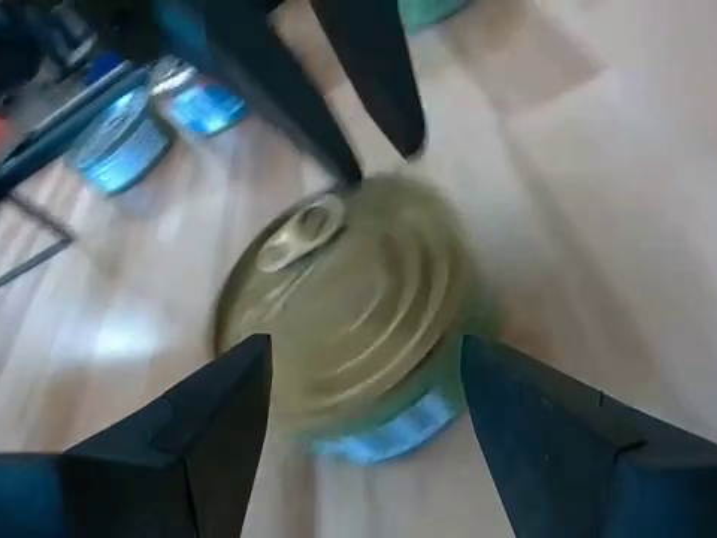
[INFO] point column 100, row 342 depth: 245 millimeters
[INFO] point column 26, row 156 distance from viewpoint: 515 millimeters
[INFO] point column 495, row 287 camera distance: 152 millimeters
